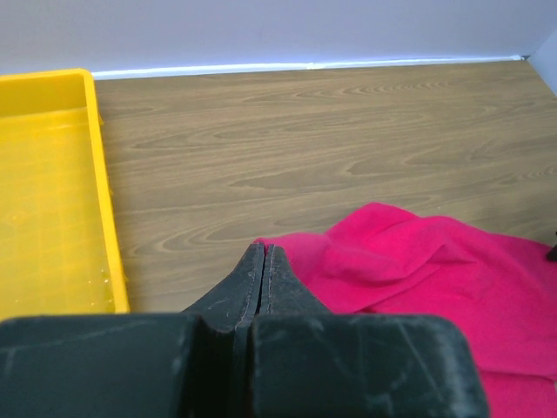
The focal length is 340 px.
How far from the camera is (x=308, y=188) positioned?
518 millimetres

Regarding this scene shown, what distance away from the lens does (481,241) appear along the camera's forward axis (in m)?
0.50

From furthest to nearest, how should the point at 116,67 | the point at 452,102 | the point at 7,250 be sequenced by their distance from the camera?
the point at 452,102
the point at 116,67
the point at 7,250

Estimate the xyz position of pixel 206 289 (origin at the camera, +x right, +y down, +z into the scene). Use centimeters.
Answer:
(-9.3, 9.4, 42.4)

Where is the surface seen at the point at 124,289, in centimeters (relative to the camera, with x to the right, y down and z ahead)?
(-16.2, 7.8, 35.1)

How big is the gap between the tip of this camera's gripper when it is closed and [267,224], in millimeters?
330

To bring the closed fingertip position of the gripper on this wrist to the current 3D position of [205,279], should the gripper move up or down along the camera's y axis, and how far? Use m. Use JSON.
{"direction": "down", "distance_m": 0.067}

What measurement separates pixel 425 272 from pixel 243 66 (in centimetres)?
46.6

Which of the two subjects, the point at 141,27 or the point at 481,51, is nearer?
the point at 141,27

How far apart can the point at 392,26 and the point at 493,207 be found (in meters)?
0.38

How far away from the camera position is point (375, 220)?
472 mm

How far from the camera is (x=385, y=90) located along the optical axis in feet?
2.15

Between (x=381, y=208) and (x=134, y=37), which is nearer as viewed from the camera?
(x=381, y=208)

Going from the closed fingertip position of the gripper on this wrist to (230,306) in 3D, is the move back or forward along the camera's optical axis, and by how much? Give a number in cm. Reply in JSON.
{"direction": "back", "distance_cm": 6.9}

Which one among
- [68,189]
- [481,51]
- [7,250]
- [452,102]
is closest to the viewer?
[7,250]

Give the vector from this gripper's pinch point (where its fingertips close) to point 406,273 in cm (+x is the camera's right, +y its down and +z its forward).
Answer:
(16.6, 6.0, 28.3)

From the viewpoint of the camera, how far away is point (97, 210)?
0.45m

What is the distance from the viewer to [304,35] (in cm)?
60.5

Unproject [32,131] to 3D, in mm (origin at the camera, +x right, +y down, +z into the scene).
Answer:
(-358, -119, 485)

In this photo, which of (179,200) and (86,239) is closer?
(86,239)

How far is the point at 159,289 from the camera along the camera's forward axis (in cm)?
41.4

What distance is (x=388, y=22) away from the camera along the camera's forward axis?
62.6 centimetres

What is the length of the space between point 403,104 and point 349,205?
0.27 metres

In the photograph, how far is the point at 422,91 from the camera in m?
0.67

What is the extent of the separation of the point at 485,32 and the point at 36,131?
33.71 inches

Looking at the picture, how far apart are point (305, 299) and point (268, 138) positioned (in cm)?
48.8

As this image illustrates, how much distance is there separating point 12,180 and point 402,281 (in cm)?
52.9
